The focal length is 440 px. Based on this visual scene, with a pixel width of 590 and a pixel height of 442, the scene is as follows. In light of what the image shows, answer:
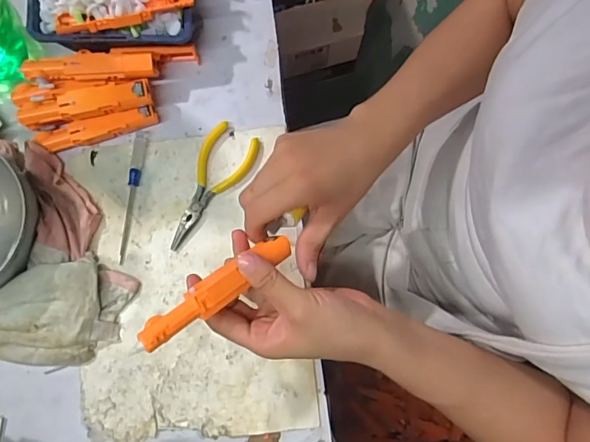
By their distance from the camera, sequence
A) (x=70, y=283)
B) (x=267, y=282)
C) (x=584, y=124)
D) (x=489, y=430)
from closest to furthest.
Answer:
(x=584, y=124)
(x=267, y=282)
(x=489, y=430)
(x=70, y=283)

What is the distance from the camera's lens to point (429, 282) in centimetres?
50.5

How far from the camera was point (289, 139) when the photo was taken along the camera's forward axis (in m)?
0.33

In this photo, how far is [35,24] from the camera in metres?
0.38

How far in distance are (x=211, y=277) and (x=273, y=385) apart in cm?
14.2

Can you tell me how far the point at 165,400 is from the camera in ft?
1.29

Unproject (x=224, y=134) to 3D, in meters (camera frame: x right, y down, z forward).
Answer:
(-0.069, -0.084, 0.430)

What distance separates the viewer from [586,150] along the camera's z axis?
9.64 inches

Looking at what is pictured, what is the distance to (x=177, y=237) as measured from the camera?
41.0 cm

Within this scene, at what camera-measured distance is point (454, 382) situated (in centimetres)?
32.5

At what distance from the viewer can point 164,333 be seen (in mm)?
276

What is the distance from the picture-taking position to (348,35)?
93.7 centimetres

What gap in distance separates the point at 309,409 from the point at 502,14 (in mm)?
368

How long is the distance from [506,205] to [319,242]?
12.5 centimetres

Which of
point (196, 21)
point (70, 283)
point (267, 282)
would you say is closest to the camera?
point (267, 282)

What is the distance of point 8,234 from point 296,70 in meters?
0.77

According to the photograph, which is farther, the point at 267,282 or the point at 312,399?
the point at 312,399

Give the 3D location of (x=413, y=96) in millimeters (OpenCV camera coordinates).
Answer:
(94, -99, 355)

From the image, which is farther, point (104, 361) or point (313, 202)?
point (104, 361)

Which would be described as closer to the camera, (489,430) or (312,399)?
(489,430)

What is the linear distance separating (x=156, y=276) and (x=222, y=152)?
13.3 cm

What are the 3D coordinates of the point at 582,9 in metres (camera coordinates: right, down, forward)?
(0.153, -0.113, 0.242)

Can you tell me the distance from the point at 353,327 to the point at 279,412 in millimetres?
143
